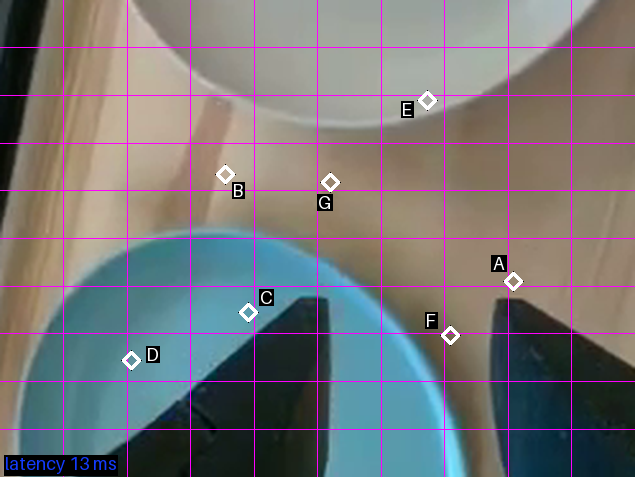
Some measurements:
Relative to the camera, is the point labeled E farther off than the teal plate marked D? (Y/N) N
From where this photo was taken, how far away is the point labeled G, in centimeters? ~30.5 cm
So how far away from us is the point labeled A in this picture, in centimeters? ~28.3 cm
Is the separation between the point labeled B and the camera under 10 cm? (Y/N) N
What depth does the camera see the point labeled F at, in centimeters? ~29.4 cm
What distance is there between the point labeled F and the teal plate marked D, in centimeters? ~13.3 cm
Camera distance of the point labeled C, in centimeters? ~32.2 cm
